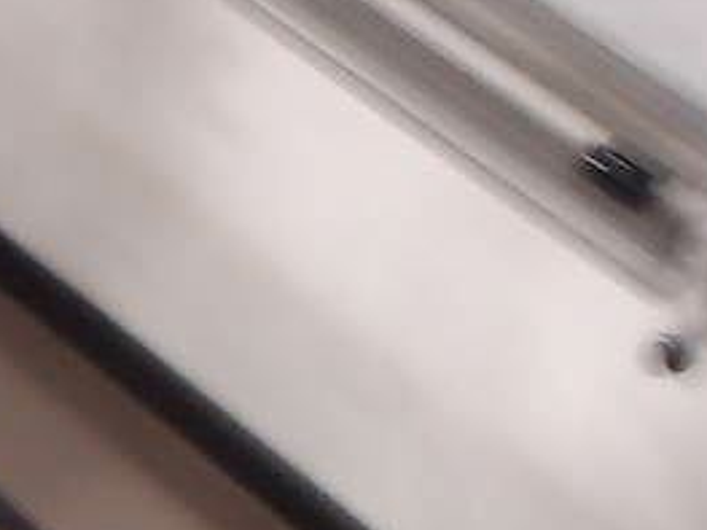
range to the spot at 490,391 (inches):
46
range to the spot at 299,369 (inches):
52
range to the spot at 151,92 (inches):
48
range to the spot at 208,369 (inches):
57
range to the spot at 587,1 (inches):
20
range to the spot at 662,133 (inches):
21
